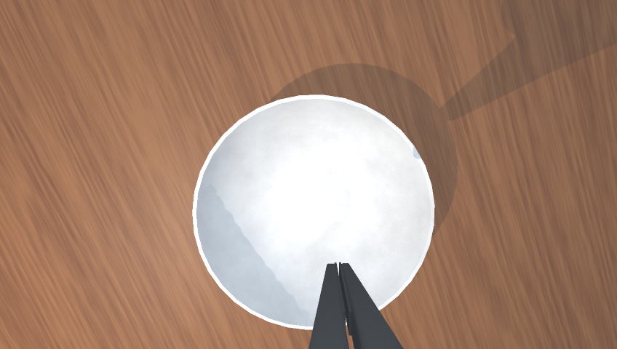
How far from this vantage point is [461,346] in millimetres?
310

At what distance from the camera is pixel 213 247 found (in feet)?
0.776

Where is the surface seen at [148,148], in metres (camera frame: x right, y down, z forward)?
(-0.160, -0.026, 0.275)

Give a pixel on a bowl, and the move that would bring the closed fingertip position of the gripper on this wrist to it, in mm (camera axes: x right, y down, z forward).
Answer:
(311, 206), offset (-10, -12, 155)

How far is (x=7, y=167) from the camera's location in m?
0.275

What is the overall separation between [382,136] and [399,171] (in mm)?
37

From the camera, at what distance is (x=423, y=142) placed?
0.915 feet

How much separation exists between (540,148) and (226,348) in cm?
39.6

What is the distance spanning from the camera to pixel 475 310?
305 millimetres

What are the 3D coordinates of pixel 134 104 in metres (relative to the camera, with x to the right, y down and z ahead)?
(-0.170, -0.069, 0.269)

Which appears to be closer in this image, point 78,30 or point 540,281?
point 78,30

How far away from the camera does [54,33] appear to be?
25.9cm

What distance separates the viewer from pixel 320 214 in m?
0.283

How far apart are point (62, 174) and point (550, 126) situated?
1.627 feet

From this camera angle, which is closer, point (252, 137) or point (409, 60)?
point (252, 137)

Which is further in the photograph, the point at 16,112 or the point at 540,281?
the point at 540,281

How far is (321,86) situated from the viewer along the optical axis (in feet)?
0.886

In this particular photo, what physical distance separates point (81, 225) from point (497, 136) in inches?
17.17
